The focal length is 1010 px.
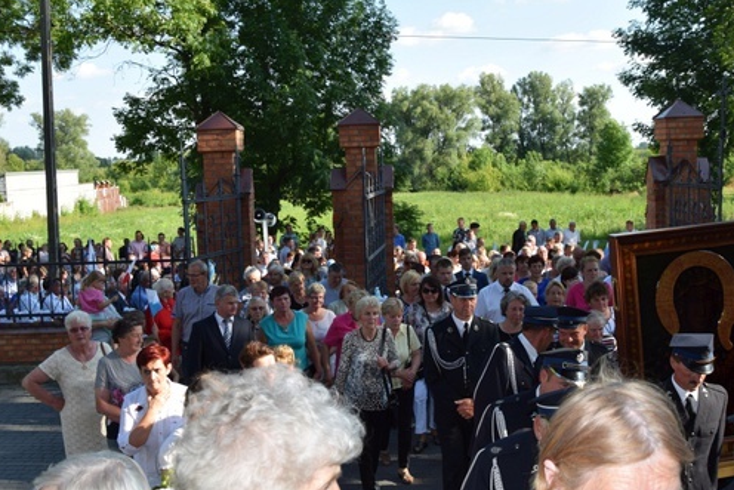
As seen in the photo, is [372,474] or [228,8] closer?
[372,474]

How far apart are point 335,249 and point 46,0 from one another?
593 cm

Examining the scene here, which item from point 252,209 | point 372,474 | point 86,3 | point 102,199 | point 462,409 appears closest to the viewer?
point 462,409

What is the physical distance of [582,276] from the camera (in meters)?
11.1

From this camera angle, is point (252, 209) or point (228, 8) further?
point (228, 8)

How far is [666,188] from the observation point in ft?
48.2

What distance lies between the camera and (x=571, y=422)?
244 centimetres

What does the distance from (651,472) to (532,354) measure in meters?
4.11

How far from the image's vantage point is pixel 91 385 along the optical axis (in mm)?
7001

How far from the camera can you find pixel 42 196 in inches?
2859

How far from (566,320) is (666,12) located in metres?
23.8

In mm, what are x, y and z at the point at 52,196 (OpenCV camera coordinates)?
(-4685, -727, 15116)

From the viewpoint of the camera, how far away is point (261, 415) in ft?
7.42

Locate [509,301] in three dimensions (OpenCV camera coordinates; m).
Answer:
(1.11, 0.44, 7.81)

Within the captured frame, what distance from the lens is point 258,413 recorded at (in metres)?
2.26

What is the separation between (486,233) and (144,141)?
778 inches

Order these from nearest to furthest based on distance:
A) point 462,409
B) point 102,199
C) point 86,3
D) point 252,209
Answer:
point 462,409
point 252,209
point 86,3
point 102,199

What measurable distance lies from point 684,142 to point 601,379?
12.2m

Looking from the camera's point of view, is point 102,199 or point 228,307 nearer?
point 228,307

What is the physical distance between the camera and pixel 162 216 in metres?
57.3

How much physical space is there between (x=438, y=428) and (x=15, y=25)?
2026 cm

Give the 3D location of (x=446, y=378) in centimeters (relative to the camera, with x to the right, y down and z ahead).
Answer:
(59, 99, 750)

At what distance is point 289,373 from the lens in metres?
2.57
